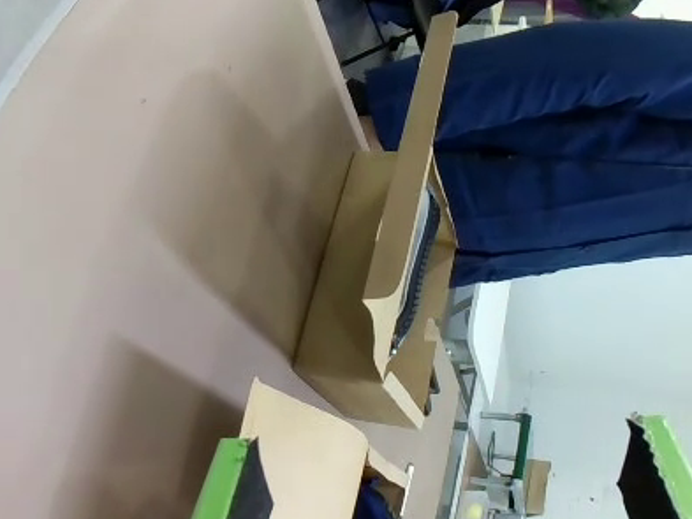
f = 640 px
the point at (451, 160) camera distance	36 in
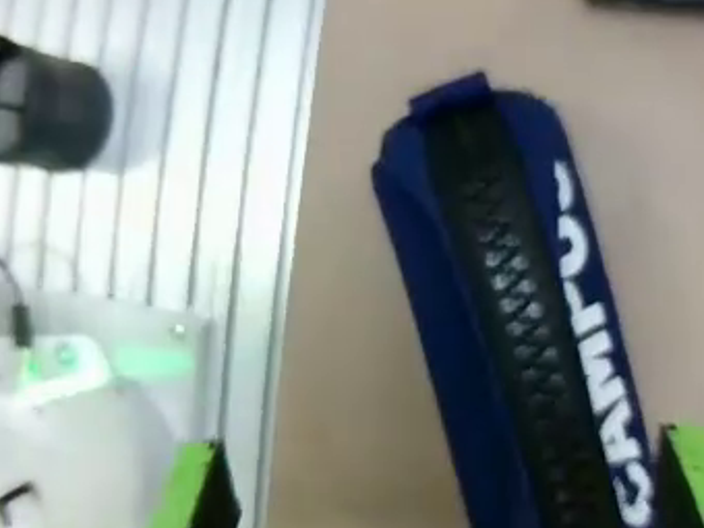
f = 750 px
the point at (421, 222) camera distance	10 in
